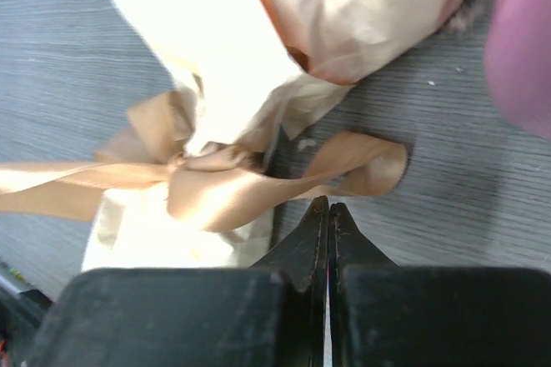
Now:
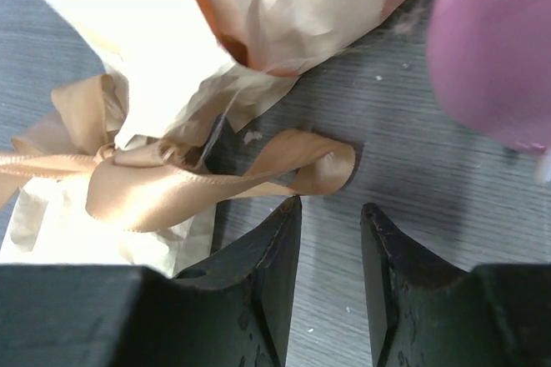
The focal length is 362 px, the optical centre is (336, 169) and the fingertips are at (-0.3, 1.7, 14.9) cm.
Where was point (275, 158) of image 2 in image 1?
[331, 159]
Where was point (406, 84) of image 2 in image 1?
[460, 88]
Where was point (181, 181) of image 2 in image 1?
[249, 182]
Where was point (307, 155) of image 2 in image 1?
[360, 156]
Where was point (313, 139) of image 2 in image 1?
[365, 140]
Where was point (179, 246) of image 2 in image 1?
[242, 247]
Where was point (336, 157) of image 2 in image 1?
[387, 158]
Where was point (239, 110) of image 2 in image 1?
[296, 118]
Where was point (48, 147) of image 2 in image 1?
[126, 158]
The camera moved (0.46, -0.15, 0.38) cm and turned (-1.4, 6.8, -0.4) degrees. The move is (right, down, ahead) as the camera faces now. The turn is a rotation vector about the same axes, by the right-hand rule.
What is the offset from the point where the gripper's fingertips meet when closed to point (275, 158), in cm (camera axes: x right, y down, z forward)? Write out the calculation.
Same point in image 1: (331, 159)
Lens distortion: small
With the camera's turn undone = (331, 159) rotated by (1.4, -6.8, 0.4) degrees = (288, 150)
Disparity in x = 288 − 275 = 13 px
Pixels from centre = 288 − 336 = -48 px
Depth = (focal length × move right − pixels from centre × move ahead) ÷ disparity = (362 × 0.46 − (-48) × 0.38) ÷ 13 = (166.52 − (-18.24)) ÷ 13 = 184.76 ÷ 13 = 14.2 cm
Right of the camera = (x − centre x) × depth ÷ focal length = (275 − 336) × 14.2 ÷ 362 = -2.4 cm
Down from the camera = (y − centre y) × depth ÷ focal length = (158 − 169) × 14.2 ÷ 362 = -0.4 cm
From the fingertips = (right, down, depth) − fingertips = (-2.4, -0.4, 14.2) − (-0.3, 1.7, 14.9) = (-2.1, -2.1, -0.7) cm
Would closing now pinch that exact spot? no
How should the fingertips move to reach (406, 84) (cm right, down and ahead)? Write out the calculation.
Same point in image 1: (460, 88)
Lens distortion: small
With the camera's turn undone = (460, 88) rotated by (1.4, -6.8, 0.4) degrees = (415, 82)
Disparity in x = 415 − 406 = 9 px, too small to triangulate
Estimated depth ≈ 14.5 cm
Right of the camera = (x − centre x) × depth ÷ focal length = (406 − 336) × 14.5 ÷ 362 = 2.8 cm
Down from the camera = (y − centre y) × depth ÷ focal length = (84 − 169) × 14.5 ÷ 362 = -3.4 cm
From the fingertips = (right, down, depth) − fingertips = (2.8, -3.4, 14.5) − (-0.3, 1.7, 14.9) = (3.1, -5.1, -0.4) cm
Would closing now pinch that exact spot? no
